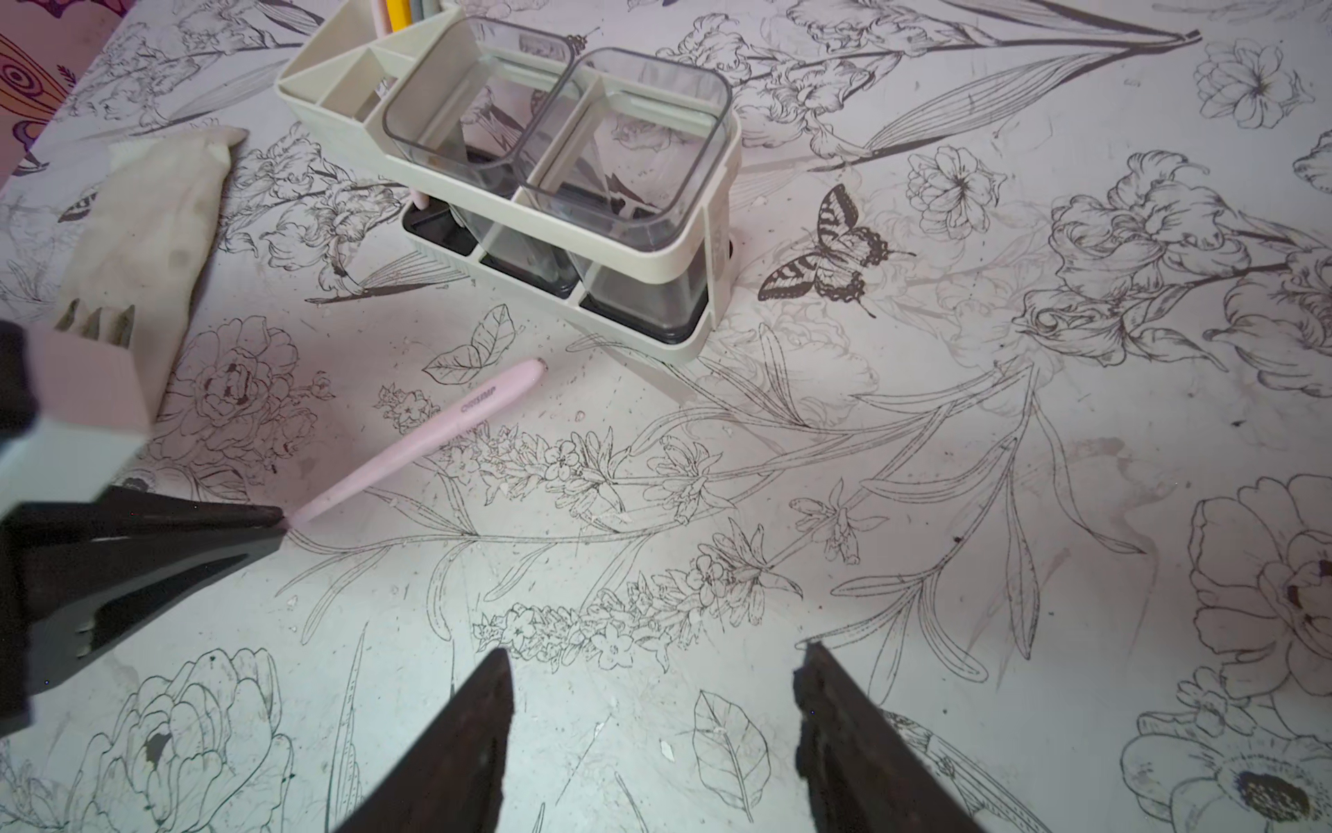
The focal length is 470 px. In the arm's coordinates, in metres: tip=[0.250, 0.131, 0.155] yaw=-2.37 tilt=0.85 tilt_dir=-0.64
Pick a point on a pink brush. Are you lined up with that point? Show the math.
Pink brush: at (501, 391)
Spot straight below the gripper: (709, 634)
Error right in the picture ≈ -0.085 m
Error up in the picture ≈ 0.095 m
Picture right, in the arm's axes = (cos(yaw), sin(yaw)) = (cos(-2.37), sin(-2.37)) = (-0.717, -0.697)
Picture up, in the arm's axes = (-sin(yaw), cos(yaw)) = (0.697, -0.717)
Move = error right * picture right + error up * picture up = -0.085 * (-0.717, -0.697) + 0.095 * (0.697, -0.717) = (0.127, -0.009) m
Target = tip + move = (0.250, 0.131) + (0.127, -0.009) = (0.377, 0.122) m
Distance to move = sqrt(0.127^2 + (-0.009)^2) = 0.127 m
Lined up (within 0.02 m)? 0.127 >= 0.02, so no
